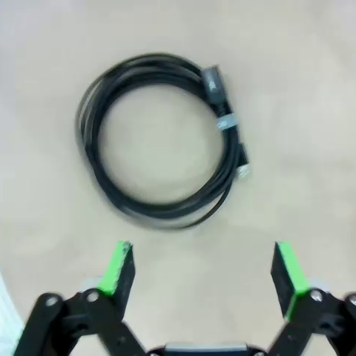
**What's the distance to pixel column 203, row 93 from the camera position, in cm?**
Around 23.8 cm.

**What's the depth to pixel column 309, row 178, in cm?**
Maybe 24.9 cm.

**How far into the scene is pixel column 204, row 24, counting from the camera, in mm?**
The camera is 236 mm from pixel column 204, row 24.

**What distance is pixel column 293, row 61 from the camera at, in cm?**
It's 23.8 cm away.

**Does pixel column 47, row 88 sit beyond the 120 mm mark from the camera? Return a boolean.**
True

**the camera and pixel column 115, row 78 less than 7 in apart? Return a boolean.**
False

